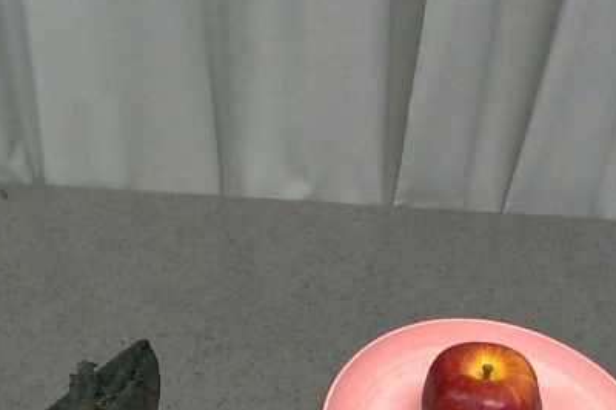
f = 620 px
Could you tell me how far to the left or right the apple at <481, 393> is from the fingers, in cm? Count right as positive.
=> 7
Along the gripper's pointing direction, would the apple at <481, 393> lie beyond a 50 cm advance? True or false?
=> false
